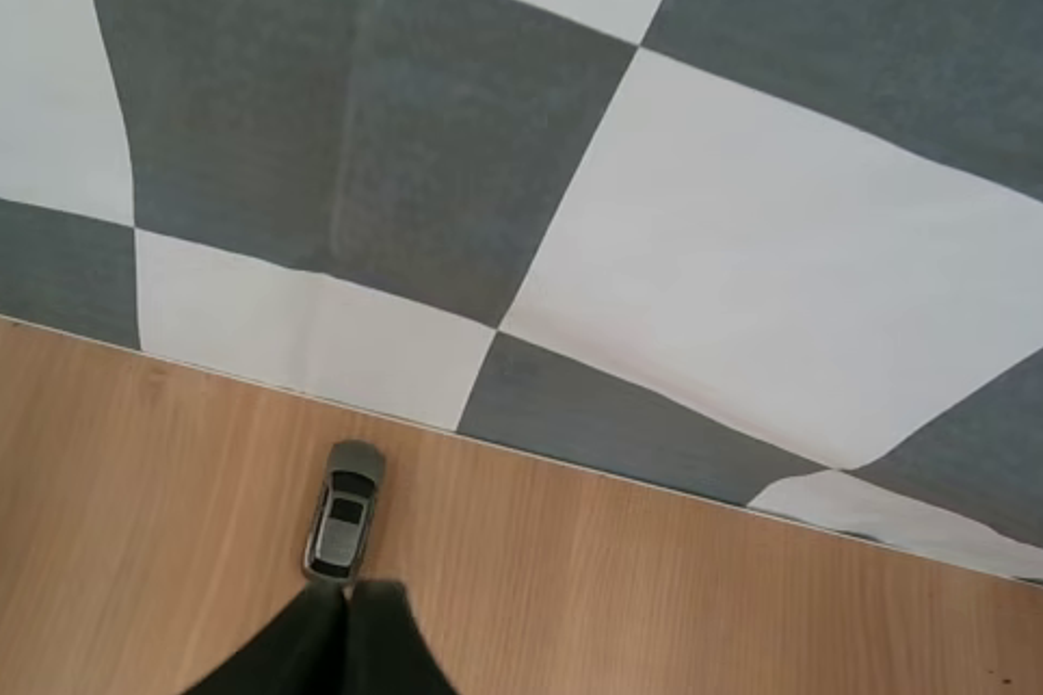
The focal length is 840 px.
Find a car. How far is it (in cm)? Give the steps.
Position in the image: (353, 477)
Edges: (318, 504), (371, 518)
Size in the image = √((371 − 318)² + (518 − 504)²) = 55 px
Actual size ≈ 2.4 cm
Depth = focal length × actual size ÷ size in the image = 840 × 2.4 ÷ 55 = 36.7 cm
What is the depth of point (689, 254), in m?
0.28
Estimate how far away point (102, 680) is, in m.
0.35
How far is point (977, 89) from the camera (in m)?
0.20
